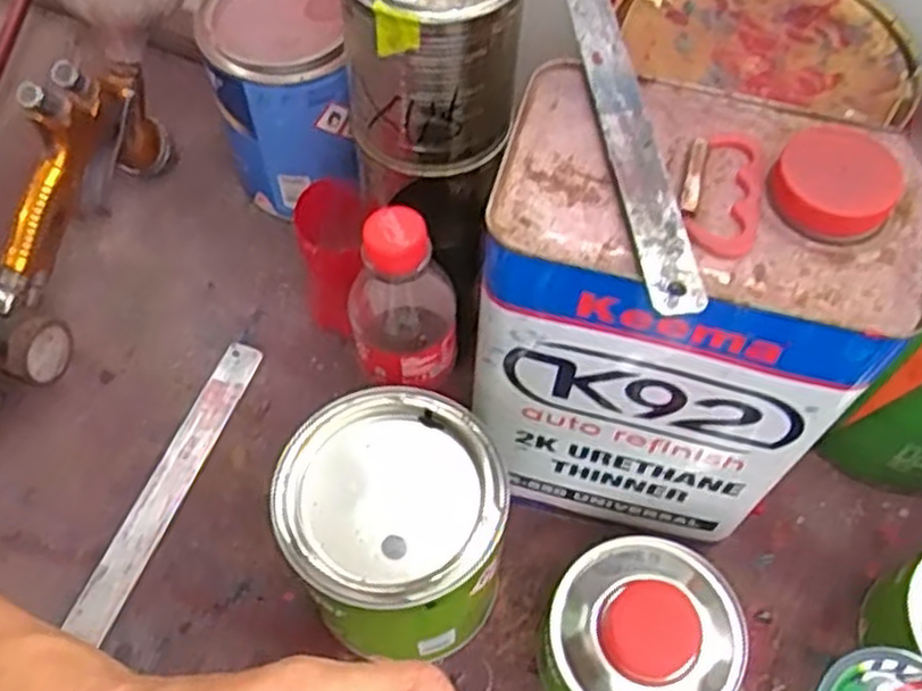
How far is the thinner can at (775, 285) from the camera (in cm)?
42.2
